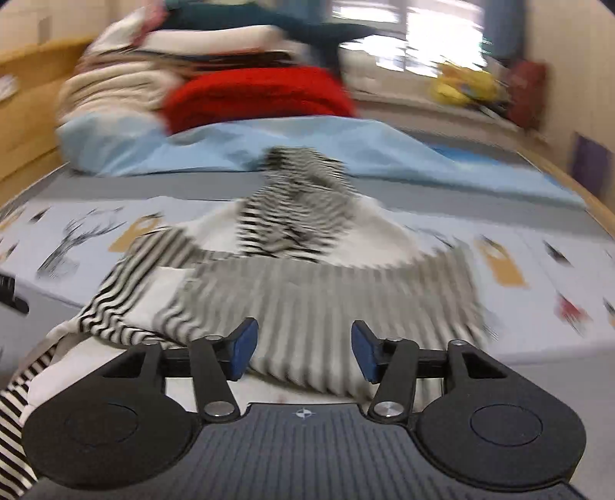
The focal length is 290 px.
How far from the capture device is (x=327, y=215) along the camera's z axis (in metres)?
0.465

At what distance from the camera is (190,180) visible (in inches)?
26.96

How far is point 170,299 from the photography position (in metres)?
0.321

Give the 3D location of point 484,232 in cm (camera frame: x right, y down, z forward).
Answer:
(34.0, -5.5, 47.8)

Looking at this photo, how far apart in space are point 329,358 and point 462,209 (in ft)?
1.572

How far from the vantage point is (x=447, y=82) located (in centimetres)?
107.8

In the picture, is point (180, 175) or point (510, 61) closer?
point (180, 175)

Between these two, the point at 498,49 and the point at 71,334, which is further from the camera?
the point at 498,49

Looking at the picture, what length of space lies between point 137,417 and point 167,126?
3.158ft

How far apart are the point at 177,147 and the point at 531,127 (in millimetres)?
1523

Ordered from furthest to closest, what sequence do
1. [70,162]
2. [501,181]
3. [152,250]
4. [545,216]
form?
1. [70,162]
2. [501,181]
3. [545,216]
4. [152,250]

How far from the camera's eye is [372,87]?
112.0cm

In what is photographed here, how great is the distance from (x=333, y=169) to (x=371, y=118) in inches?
29.52

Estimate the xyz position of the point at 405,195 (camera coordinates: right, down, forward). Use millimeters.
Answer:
(215, -143, 594)

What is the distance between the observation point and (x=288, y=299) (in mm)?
318

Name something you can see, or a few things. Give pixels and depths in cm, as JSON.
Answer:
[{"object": "light blue quilt", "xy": [246, 142], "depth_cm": 71.5}, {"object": "red blanket", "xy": [257, 96], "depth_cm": 69.3}]

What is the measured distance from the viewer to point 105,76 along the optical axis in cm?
71.2

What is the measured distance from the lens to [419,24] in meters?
1.457
